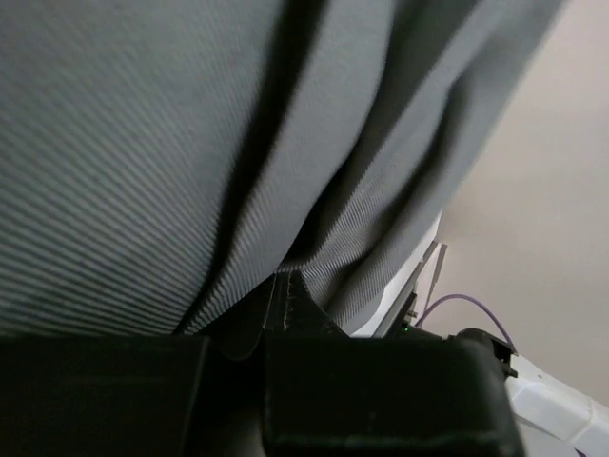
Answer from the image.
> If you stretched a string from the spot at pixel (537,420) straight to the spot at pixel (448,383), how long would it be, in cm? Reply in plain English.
Taking depth into account, the spot at pixel (537,420) and the spot at pixel (448,383) are 56.1 cm apart.
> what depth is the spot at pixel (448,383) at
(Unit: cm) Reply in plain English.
The range from the camera to the spot at pixel (448,383) is 3.1 cm.
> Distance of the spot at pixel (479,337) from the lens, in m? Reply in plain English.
Along the camera's viewing axis, the spot at pixel (479,337) is 0.504 m out.
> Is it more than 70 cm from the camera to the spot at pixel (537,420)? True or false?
false
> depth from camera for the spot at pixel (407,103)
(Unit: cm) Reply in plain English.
In this image, the depth of the spot at pixel (407,103) is roughly 11.8 cm.
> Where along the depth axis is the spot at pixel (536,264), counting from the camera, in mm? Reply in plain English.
From the lens, the spot at pixel (536,264) is about 702 mm away.
